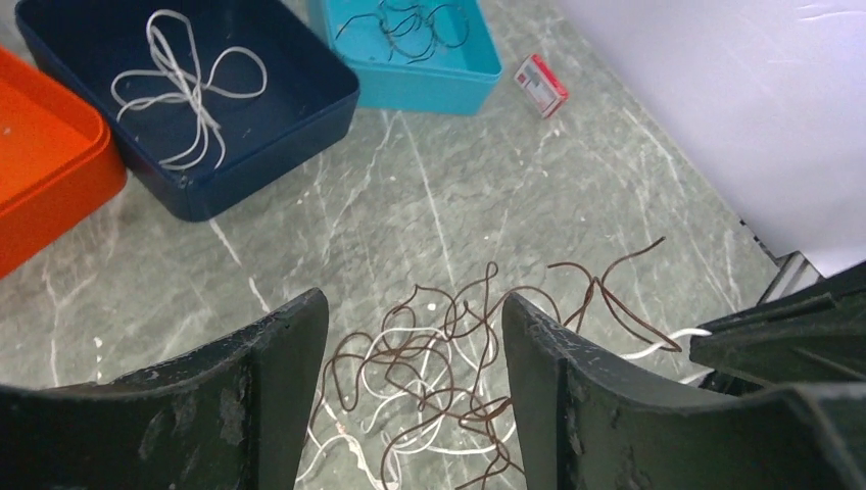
1. In photo terms, if a rope tied to the dark blue tray at 85,40 is pulled rightwards, does the dark blue tray at 85,40 move toward the centre or away from the centre?
toward the centre
2. If each half of the frame held a separate inventory, which half's inventory, left or right, would contain the dark blue tray at 85,40?
left
